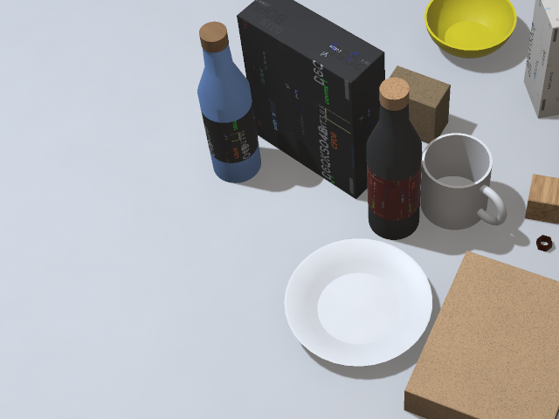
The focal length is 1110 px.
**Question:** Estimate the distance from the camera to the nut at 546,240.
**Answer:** 1.27 metres

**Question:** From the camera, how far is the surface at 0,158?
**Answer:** 1.41 metres

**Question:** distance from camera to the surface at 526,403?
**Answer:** 1.11 metres

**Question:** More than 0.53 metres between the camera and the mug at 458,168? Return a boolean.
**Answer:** True

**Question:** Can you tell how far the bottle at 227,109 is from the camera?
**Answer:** 1.25 metres

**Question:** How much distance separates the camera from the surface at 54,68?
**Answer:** 1.50 metres

